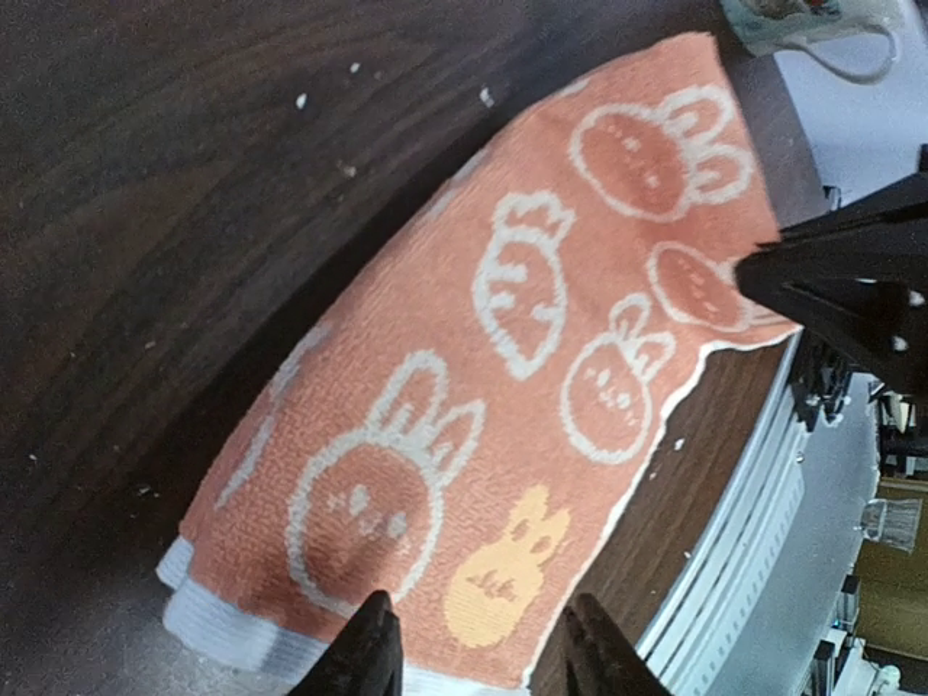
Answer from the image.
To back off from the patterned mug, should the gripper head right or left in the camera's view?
left
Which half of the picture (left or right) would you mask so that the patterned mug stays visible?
left
